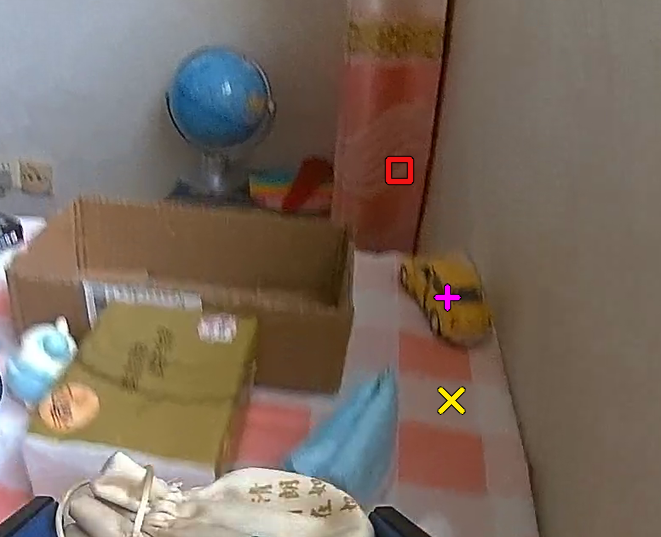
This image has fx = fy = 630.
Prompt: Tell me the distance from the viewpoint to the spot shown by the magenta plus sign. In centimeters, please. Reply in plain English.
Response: Measured from the camera, the spot shown by the magenta plus sign is 49.2 cm away.

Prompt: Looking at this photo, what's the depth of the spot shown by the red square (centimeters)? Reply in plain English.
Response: Relative to the camera, the spot shown by the red square sits at a depth of 98.9 cm.

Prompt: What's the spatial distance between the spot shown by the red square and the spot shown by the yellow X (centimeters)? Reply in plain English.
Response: The spot shown by the red square and the spot shown by the yellow X sit about 61.6 cm from each other.

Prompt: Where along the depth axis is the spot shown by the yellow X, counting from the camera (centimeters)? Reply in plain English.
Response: The spot shown by the yellow X has a depth from the camera of 42.4 cm.

